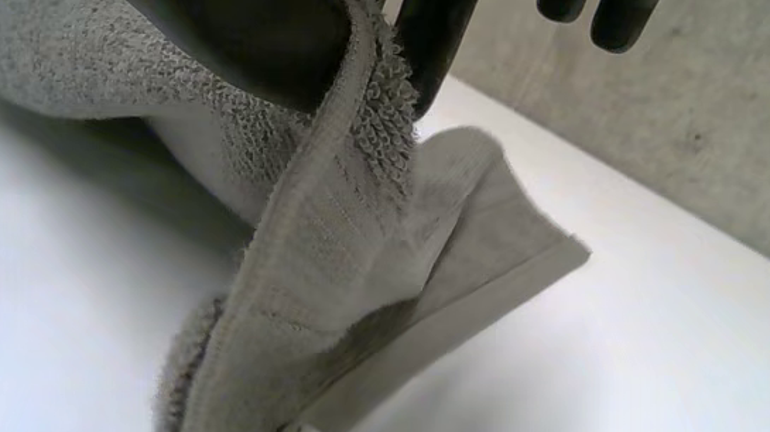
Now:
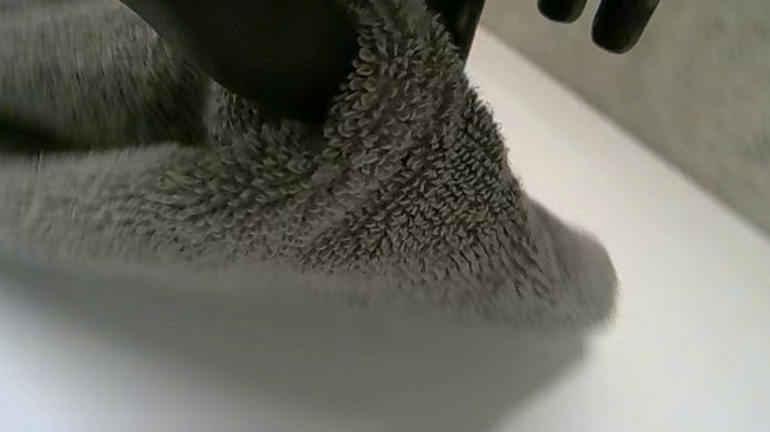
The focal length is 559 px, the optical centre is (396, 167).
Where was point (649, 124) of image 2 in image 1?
[587, 131]
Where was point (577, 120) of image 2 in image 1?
[519, 137]
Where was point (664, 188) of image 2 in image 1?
[610, 192]
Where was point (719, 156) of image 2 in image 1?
[656, 153]
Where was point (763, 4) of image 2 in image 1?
[673, 8]
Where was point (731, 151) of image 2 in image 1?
[665, 148]
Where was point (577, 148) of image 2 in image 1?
[522, 165]
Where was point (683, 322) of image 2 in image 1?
[643, 324]
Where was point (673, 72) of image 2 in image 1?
[602, 79]
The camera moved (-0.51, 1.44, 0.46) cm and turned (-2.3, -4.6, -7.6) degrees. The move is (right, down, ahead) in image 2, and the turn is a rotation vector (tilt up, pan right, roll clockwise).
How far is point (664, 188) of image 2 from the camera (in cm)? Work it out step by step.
Match in image 1: (610, 192)
Lens distortion: small
With the camera's turn undone = (610, 192) rotated by (2.3, 4.6, 7.6) degrees = (659, 202)
Disparity in y = 202 - 188 = 14 px
Pixels from centre = 202 - 167 = 35 px
Depth = (focal length * move down - pixels from centre * move ahead) / disparity = (559 * 1.44 - 35 * 0.46) / 14 = (804.96 - 16.1) / 14 = 788.86 / 14 = 56.3 cm
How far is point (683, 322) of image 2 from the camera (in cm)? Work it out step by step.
Match in image 1: (643, 324)
Lens distortion: small
With the camera's turn undone = (643, 324) rotated by (2.3, 4.6, 7.6) degrees = (673, 341)
Disparity in y = 341 - 322 = 19 px
Pixels from centre = 341 - 167 = 174 px
Depth = (focal length * move down - pixels from centre * move ahead) / disparity = (559 * 1.44 - 174 * 0.46) / 19 = (804.96 - 80.04) / 19 = 724.92 / 19 = 38.2 cm
